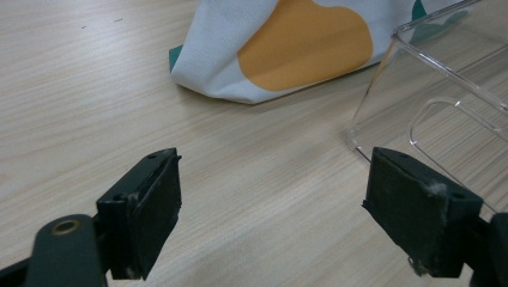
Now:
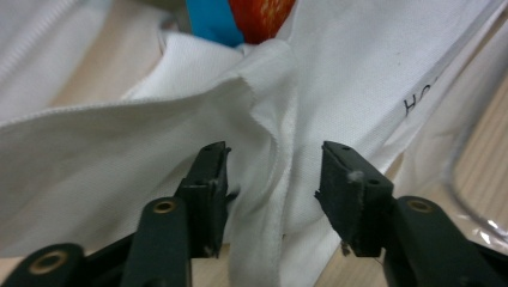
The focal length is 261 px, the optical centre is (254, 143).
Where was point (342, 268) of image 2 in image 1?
[332, 157]
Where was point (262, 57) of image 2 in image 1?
out of view
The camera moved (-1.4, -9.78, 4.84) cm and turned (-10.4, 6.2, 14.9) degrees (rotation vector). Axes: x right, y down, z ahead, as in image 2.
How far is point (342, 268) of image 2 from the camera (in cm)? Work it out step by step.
In image 1: (332, 157)
Lens distortion: small
With the camera's turn undone = (332, 157) rotated by (10.4, -6.2, -14.9) degrees = (298, 93)
Disparity in y = 93 - 268 = -175 px
Pixels from centre = 93 - 143 = -50 px
Depth = (focal length * move down - pixels from centre * move ahead) / disparity = (261 * (-9.78) - (-50) * 4.84) / (-175) = (-2552.58 - (-242)) / (-175) = -2310.58 / (-175) = 13.2 cm
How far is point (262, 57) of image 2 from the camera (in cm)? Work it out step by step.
In image 1: out of view, so can't triangulate
Estimated depth ≈ 8.6 cm
